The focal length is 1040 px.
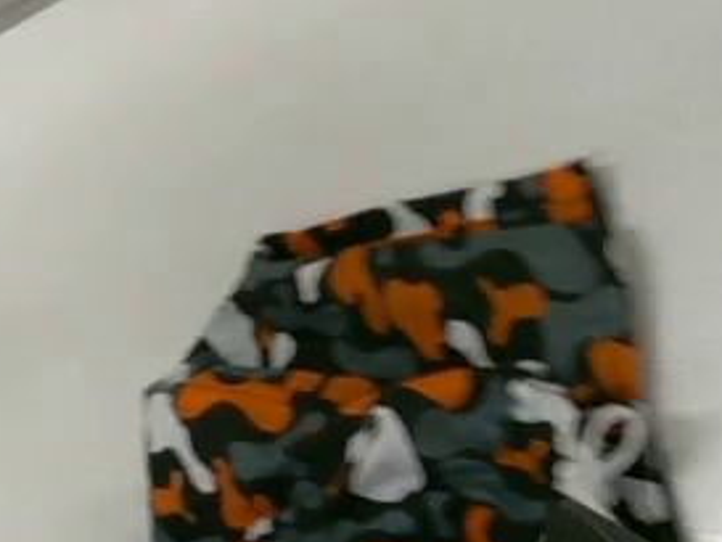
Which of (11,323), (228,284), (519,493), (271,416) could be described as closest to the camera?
(519,493)

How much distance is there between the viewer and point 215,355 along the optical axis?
52.4 cm

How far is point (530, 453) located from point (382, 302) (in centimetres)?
10.0

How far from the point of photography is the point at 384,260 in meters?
0.459

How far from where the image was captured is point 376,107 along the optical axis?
0.519 metres

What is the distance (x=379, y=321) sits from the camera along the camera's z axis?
465 mm

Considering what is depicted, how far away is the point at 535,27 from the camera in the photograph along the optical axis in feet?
1.586

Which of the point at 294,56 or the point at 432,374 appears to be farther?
the point at 294,56

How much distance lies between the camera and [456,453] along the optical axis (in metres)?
0.410

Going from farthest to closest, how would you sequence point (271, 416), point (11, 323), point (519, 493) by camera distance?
1. point (11, 323)
2. point (271, 416)
3. point (519, 493)

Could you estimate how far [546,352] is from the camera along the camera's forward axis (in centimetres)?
42.5

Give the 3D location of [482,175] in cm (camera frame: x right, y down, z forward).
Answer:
(5.3, -4.1, 47.9)

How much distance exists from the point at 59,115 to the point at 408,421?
34.3 cm

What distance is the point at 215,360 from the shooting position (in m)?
0.521

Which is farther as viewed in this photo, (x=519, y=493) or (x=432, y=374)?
(x=432, y=374)

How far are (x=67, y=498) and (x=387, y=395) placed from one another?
0.232 m

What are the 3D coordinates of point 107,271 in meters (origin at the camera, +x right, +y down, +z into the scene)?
(-0.146, 0.000, 0.590)

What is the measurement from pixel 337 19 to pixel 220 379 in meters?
0.194

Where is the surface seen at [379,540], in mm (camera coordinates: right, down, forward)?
(7, 112, 423)

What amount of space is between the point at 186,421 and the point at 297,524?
0.271 ft

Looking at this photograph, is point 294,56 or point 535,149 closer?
point 535,149

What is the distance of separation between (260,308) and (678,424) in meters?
0.201

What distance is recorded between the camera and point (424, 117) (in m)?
0.503
